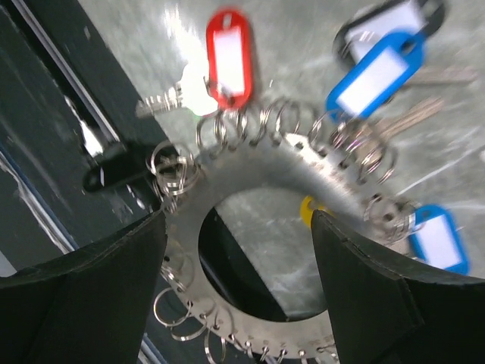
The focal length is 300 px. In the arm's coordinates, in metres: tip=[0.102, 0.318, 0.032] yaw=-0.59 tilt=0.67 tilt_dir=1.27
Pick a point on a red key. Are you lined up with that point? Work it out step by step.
Red key: pixel (228, 36)
Where the gripper would land if lowered straight down: (247, 204)
Gap right in the picture ≈ -0.008 m
Gap up in the picture ≈ 0.087 m
Picture right, in the arm's axes = (cos(yaw), sin(yaw)) = (cos(-0.59), sin(-0.59)) = (0.831, -0.556)
Picture up, in the arm's axes = (-sin(yaw), cos(yaw)) = (0.556, 0.831)
Move = gap right × picture right + gap up × picture up = -0.008 × (0.831, -0.556) + 0.087 × (0.556, 0.831) = (0.042, 0.077) m
Goal = tip + move = (0.102, 0.318) + (0.042, 0.077) = (0.144, 0.395) m
Distance to move = √(0.042² + 0.077²) = 0.088 m
Lined up (within 0.02 m)? 0.088 ≥ 0.02, so no
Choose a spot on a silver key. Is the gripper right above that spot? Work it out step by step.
Silver key: pixel (189, 94)
Where the gripper would land if lowered straight down: (247, 204)
Gap right in the picture ≈ -0.031 m
Gap up in the picture ≈ 0.061 m
Picture right, in the arm's axes = (cos(yaw), sin(yaw)) = (cos(-0.59), sin(-0.59)) = (0.831, -0.556)
Picture up, in the arm's axes = (-sin(yaw), cos(yaw)) = (0.556, 0.831)
Move = gap right × picture right + gap up × picture up = -0.031 × (0.831, -0.556) + 0.061 × (0.556, 0.831) = (0.008, 0.068) m
Goal = tip + move = (0.102, 0.318) + (0.008, 0.068) = (0.110, 0.386) m
Distance to move = √(0.008² + 0.068²) = 0.068 m
Lined up (within 0.02 m)? 0.068 ≥ 0.02, so no
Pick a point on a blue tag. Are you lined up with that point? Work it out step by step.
Blue tag: pixel (388, 66)
Where the gripper would land if lowered straight down: (247, 204)
Gap right in the picture ≈ 0.066 m
Gap up in the picture ≈ 0.072 m
Picture right, in the arm's axes = (cos(yaw), sin(yaw)) = (cos(-0.59), sin(-0.59)) = (0.831, -0.556)
Picture up, in the arm's axes = (-sin(yaw), cos(yaw)) = (0.556, 0.831)
Move = gap right × picture right + gap up × picture up = 0.066 × (0.831, -0.556) + 0.072 × (0.556, 0.831) = (0.095, 0.023) m
Goal = tip + move = (0.102, 0.318) + (0.095, 0.023) = (0.197, 0.341) m
Distance to move = √(0.095² + 0.023²) = 0.098 m
Lined up (within 0.02 m)? 0.098 ≥ 0.02, so no
